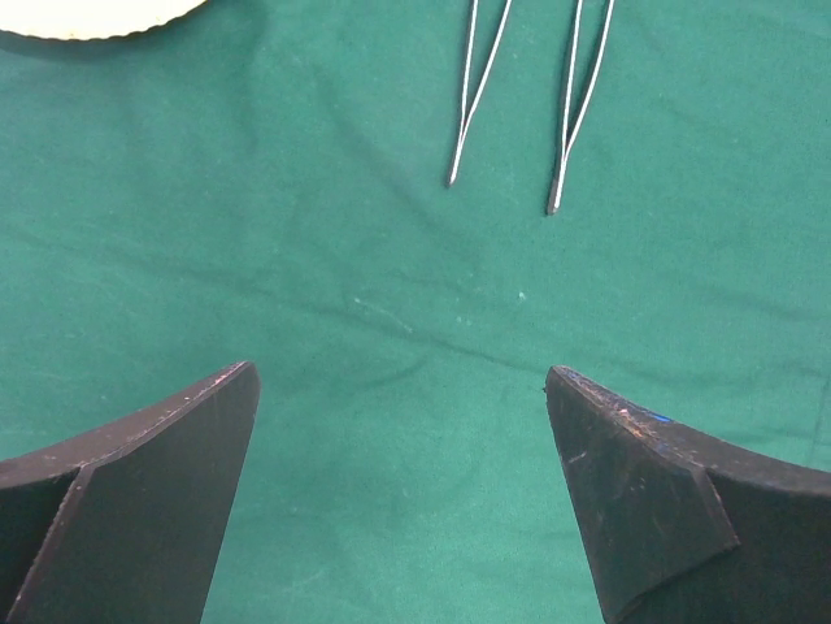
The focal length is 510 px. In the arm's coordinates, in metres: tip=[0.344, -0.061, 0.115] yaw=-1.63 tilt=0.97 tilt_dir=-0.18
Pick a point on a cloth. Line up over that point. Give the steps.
Cloth: pixel (226, 195)
Going straight down, the gripper lands at: (368, 370)
Offset right in the image ~ -0.067 m
Offset up in the image ~ 0.079 m
Image right, in the arm's axes = (cos(yaw), sin(yaw)) = (cos(-1.63), sin(-1.63)) = (-0.059, -0.998)
Image up, in the arm's axes = (-sin(yaw), cos(yaw)) = (0.998, -0.059)
Move = offset right * image right + offset up * image up = -0.067 * (-0.059, -0.998) + 0.079 * (0.998, -0.059) = (0.083, 0.062) m
New position = tip + move = (0.344, -0.061) + (0.083, 0.062) = (0.427, 0.001) m
Distance to move = sqrt(0.083**2 + 0.062**2) = 0.104 m
Lined up to begin with (within 0.02 m)? 0.104 >= 0.02, so no
